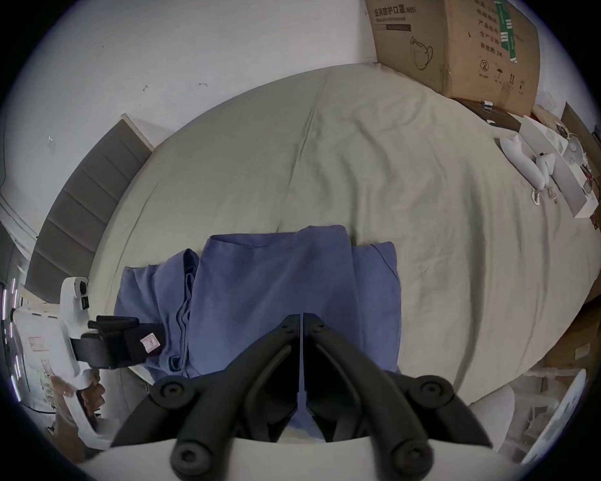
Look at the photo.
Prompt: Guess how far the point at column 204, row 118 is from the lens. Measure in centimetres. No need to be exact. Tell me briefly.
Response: 70 centimeters from the camera.

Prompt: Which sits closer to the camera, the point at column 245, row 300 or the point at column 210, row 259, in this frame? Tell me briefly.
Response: The point at column 245, row 300 is closer.

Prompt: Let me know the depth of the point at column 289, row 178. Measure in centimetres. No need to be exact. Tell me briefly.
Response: Depth: 26 centimeters.

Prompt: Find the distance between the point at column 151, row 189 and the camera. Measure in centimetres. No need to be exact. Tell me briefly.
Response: 46 centimeters, roughly.

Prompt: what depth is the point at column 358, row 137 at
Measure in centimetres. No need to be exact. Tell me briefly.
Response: 26 centimeters or so.

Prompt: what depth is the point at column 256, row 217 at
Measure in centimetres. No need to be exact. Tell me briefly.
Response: 24 centimeters, roughly.

